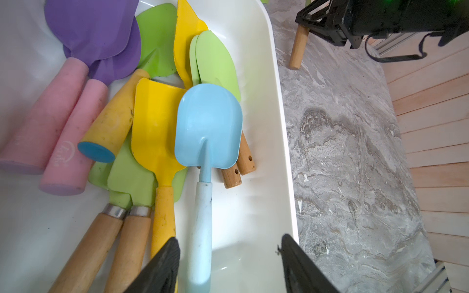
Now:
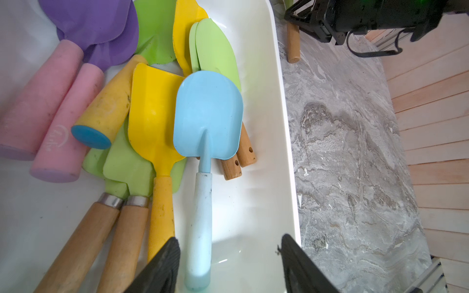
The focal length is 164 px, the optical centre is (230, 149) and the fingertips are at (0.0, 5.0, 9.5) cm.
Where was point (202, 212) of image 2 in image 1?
[202, 221]
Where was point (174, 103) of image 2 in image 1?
[175, 115]
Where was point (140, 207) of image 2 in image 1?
[143, 217]
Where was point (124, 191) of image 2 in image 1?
[128, 201]
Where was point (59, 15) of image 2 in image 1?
[67, 35]
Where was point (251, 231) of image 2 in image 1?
[251, 238]
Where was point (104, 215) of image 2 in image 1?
[108, 225]
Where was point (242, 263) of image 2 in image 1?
[242, 270]
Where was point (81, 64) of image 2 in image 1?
[86, 80]
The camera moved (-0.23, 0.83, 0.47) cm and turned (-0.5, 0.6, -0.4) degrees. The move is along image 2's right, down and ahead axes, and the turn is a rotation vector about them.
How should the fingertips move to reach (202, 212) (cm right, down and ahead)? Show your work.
Match in image 1: (202, 221)
Lens distortion: small
With the camera's turn undone = (202, 221) rotated by (0.5, -0.6, 0.4) degrees = (200, 219)
Disparity in y = 219 − 212 = 7 px, too small to triangulate
Depth by eye ≈ 15.2 cm
Right of the camera ≈ -2.6 cm
Down from the camera ≈ 5.5 cm
Offset = (right, down, depth) − fingertips = (-2.6, 5.5, 15.2) − (0.0, 5.0, 9.5) = (-2.6, 0.5, 5.7) cm
Between the fingers? no
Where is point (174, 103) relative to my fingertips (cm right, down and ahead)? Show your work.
Match in image 1: (175, 115)
Lens distortion: small, but non-square pixels can throw off triangulation
Depth by eye ≈ 16.7 cm
Right of the camera ≈ -5.7 cm
Down from the camera ≈ -4.4 cm
Offset = (right, down, depth) − fingertips = (-5.7, -4.4, 16.7) − (0.0, 5.0, 9.5) = (-5.7, -9.4, 7.2) cm
Between the fingers? no
